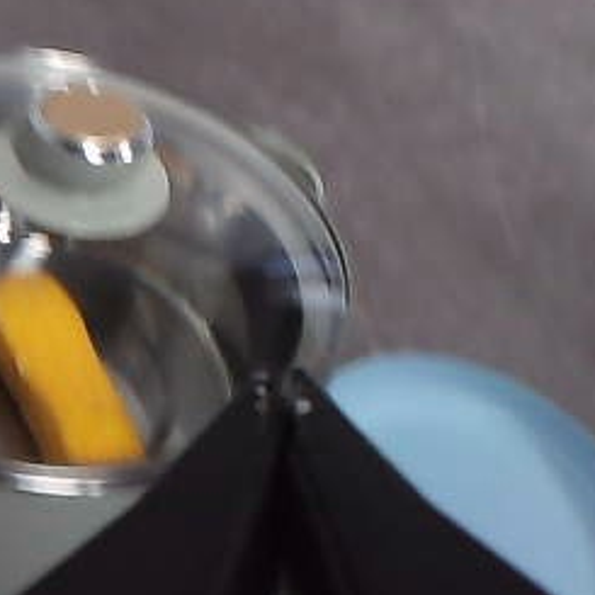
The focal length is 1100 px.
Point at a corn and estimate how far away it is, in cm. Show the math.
Location: (32, 333)
Endpoints: (14, 395), (95, 355)
Size in the image = sqrt((95 - 14)**2 + (395 - 355)**2) = 90 px
Actual size ~ 3.6 cm
Depth = focal length * actual size / size in the image = 1100 * 3.6 / 90 = 44.0 cm
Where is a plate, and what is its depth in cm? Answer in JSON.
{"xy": [486, 448], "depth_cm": 58.8}
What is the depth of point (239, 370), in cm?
52.3
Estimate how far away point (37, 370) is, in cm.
45.6
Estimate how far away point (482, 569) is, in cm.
8.6
